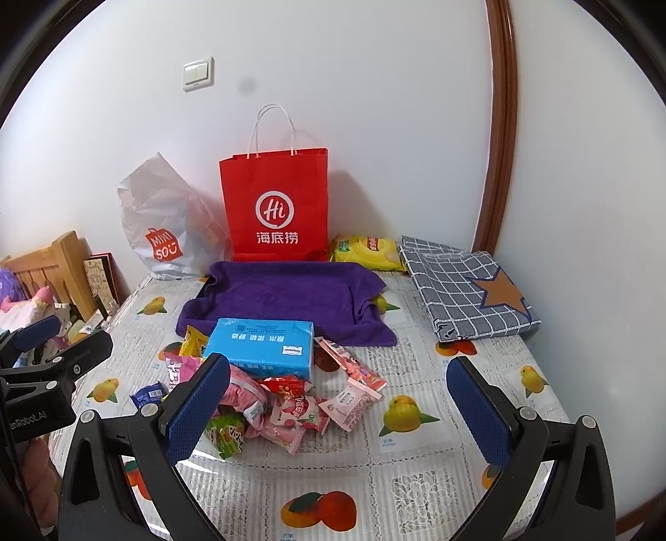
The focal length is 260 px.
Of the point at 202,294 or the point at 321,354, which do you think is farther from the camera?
the point at 202,294

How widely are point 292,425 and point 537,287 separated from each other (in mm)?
574

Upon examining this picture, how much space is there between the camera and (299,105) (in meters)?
0.50

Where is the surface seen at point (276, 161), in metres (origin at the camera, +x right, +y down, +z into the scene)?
(-0.120, -0.238, 0.452)

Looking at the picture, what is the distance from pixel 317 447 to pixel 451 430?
0.583ft

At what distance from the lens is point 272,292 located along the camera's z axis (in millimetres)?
525

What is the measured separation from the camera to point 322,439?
0.28m

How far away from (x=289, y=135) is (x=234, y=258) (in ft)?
1.07

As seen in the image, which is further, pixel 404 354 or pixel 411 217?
pixel 411 217

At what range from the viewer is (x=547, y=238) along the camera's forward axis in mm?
422

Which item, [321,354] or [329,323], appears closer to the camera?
[321,354]

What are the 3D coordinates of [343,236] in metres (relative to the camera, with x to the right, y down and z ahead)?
(0.013, -0.120, 0.649)

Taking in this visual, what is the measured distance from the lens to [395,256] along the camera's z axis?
61.0cm

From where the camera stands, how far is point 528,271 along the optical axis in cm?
50.1

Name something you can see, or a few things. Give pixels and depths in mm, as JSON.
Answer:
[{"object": "table", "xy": [416, 479], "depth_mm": 228}]

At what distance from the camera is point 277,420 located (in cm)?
26.9

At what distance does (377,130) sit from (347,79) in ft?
0.50

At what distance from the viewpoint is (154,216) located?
1.426 feet
